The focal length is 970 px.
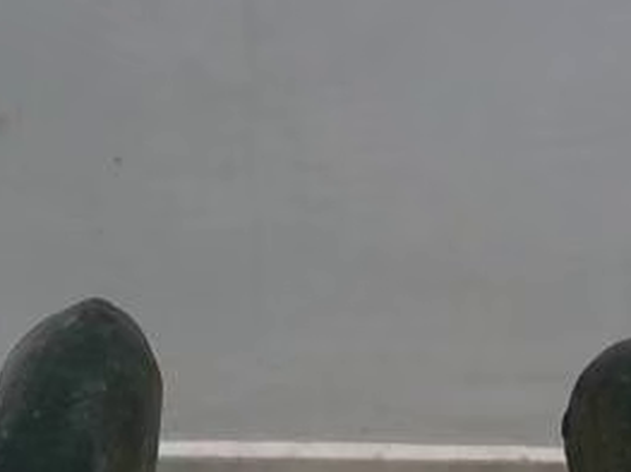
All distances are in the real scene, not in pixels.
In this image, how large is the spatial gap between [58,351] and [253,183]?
0.711 meters

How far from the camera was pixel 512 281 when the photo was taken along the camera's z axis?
2.768ft

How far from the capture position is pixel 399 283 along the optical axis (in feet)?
2.766

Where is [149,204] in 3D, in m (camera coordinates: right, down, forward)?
(-0.138, -0.024, 0.804)

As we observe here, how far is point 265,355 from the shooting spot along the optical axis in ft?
2.897

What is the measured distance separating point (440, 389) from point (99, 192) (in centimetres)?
36.4

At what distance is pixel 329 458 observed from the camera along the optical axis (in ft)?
3.094

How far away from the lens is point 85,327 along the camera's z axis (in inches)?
3.60

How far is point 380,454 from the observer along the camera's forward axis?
944 millimetres

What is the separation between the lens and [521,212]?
0.810 m

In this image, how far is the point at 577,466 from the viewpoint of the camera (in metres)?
0.105

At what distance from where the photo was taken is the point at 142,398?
88 millimetres

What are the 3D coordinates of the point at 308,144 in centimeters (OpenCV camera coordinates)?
(-0.6, -7.0, 77.7)

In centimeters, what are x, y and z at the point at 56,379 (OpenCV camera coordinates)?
(-2.2, 1.2, 8.0)
